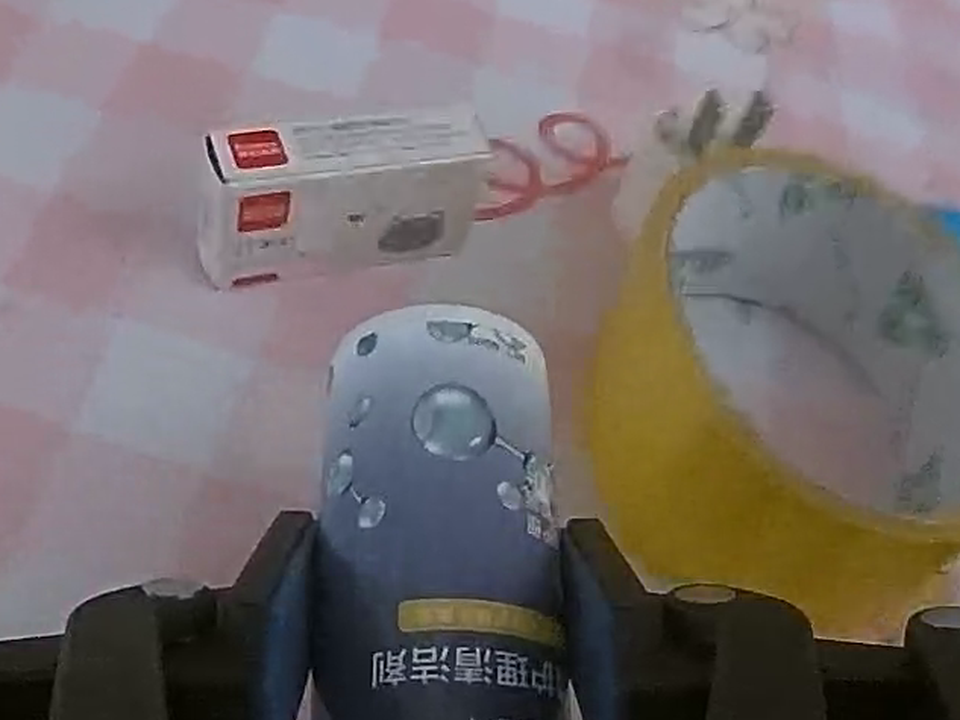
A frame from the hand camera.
Query: Pushing the cardboard box near (x=335, y=193) from its left side in the image, would it travel toward the middle or the edge of the photo?
Result: the middle
Query: Which direction, left or right, would a camera pan that heads toward the cardboard box near (x=335, y=193)?
Result: left
